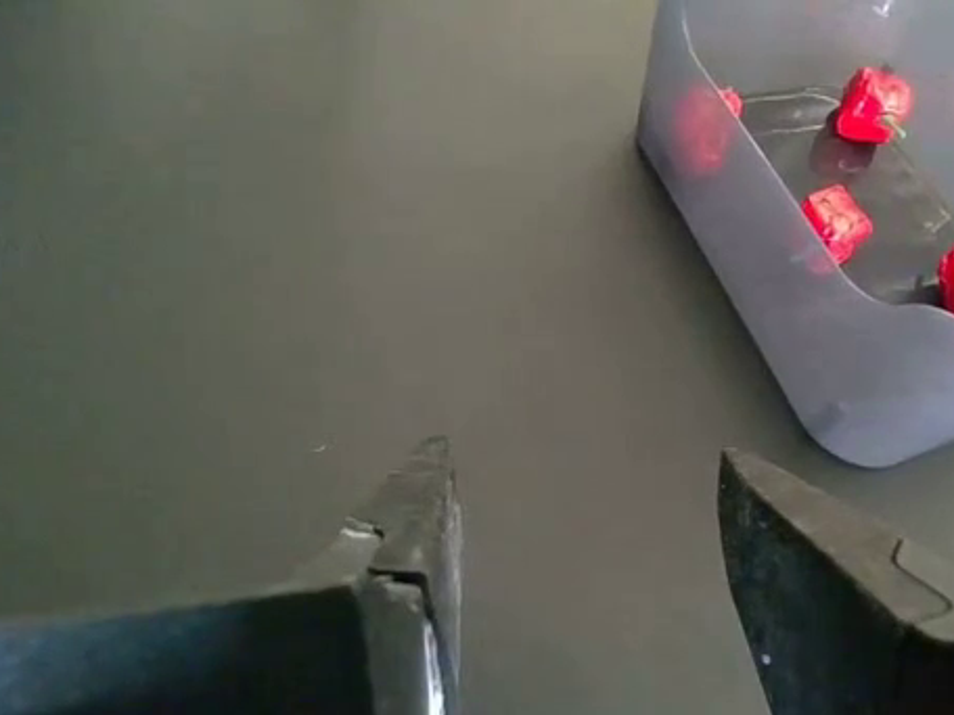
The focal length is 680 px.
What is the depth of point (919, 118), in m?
0.306
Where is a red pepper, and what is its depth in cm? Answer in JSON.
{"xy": [877, 95], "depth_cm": 29.5}
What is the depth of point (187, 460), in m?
0.197
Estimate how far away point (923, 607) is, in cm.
6.0
